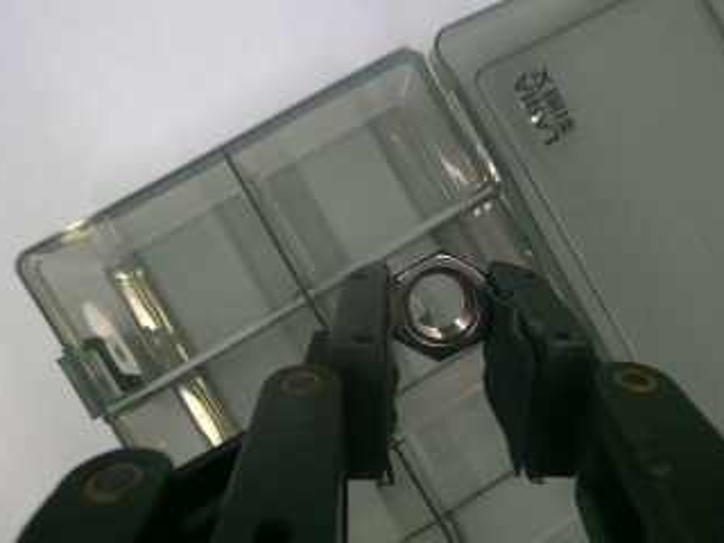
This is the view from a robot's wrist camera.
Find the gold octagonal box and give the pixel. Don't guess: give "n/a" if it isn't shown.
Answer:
n/a
